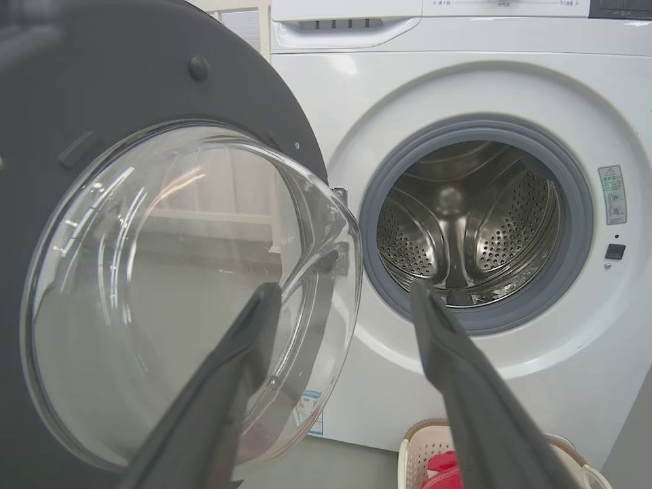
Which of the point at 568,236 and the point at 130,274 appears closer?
the point at 130,274

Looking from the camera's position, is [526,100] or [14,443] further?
[526,100]

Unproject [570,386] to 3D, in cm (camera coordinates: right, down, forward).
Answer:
(37.8, 22.1, 48.9)

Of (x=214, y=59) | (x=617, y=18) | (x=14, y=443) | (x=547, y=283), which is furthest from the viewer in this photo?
(x=547, y=283)

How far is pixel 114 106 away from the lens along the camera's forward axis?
184 mm

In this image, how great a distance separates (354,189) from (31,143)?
15.25 inches

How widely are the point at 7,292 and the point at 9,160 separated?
6.0 cm

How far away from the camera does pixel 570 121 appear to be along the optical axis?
390 millimetres

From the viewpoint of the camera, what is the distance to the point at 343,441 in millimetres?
654

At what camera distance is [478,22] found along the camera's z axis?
37.7cm

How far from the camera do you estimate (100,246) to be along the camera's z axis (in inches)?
7.40

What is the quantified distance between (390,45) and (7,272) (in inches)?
17.01

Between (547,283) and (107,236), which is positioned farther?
(547,283)

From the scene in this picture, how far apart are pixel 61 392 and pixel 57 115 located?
142 millimetres

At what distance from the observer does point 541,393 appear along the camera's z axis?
506 millimetres

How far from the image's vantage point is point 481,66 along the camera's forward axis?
0.393m

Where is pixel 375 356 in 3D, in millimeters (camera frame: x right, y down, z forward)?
(84, 190, 564)

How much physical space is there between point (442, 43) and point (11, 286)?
0.458 metres

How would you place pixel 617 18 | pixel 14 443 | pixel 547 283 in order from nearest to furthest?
pixel 14 443 < pixel 617 18 < pixel 547 283

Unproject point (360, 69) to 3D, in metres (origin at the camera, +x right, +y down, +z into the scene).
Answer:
(0.046, -0.230, 0.426)

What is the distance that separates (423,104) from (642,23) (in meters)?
0.258

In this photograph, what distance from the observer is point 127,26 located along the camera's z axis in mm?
182

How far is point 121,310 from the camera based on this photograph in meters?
0.203
